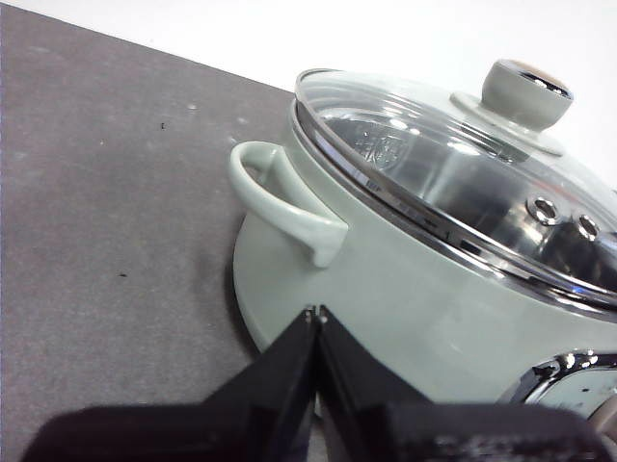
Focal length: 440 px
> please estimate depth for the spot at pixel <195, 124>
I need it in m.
From the lens, the spot at pixel <195, 124> is about 0.505 meters away.
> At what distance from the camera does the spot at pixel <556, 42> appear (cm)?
The z-distance from the camera to the spot at pixel <556, 42> is 79.8 centimeters.
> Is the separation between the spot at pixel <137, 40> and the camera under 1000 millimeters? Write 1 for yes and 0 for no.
1
